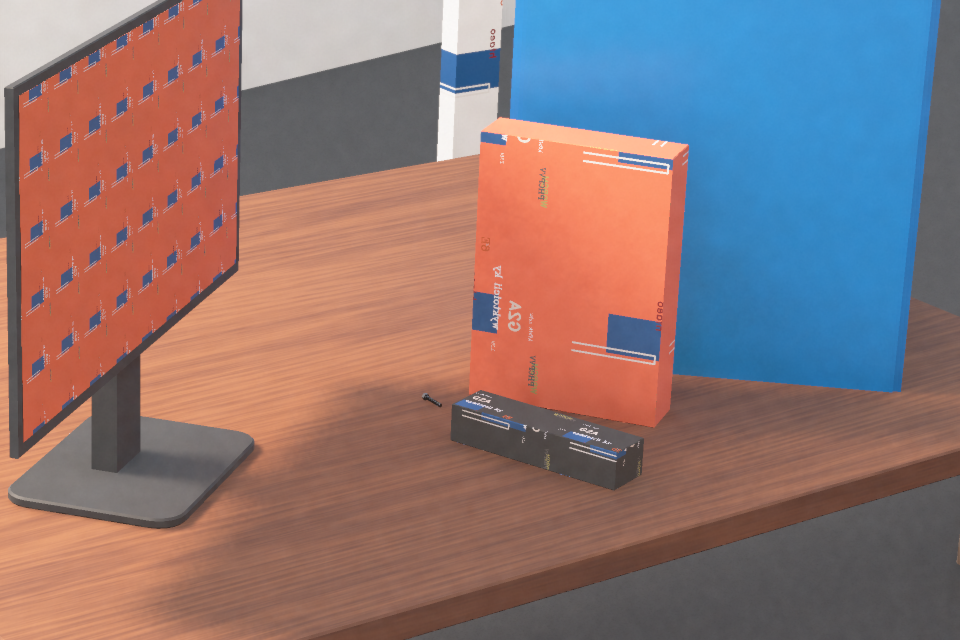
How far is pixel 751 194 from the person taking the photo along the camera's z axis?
9.223ft

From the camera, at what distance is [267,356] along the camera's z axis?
2882mm

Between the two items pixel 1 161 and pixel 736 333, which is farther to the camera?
pixel 1 161

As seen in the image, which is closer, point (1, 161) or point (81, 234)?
point (81, 234)

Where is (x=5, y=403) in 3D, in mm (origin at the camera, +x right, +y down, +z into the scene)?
(-463, 81, 2732)

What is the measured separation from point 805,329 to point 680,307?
0.129 m

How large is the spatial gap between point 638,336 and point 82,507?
578mm

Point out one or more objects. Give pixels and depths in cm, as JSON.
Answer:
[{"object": "monitor", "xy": [120, 255], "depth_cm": 246.9}]

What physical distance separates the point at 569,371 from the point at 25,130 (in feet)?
2.358

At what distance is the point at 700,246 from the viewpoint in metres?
2.836

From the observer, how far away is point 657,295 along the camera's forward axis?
8.858 feet

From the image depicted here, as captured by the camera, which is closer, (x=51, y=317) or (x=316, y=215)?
(x=51, y=317)

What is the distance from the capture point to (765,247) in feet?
9.278

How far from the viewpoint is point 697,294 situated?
2853 mm

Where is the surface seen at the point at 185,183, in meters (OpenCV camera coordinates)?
(-0.273, -0.127, 2.601)

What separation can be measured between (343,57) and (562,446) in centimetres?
392.7

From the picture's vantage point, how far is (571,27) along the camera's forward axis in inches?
109.24

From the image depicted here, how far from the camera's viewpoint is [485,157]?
107.04 inches
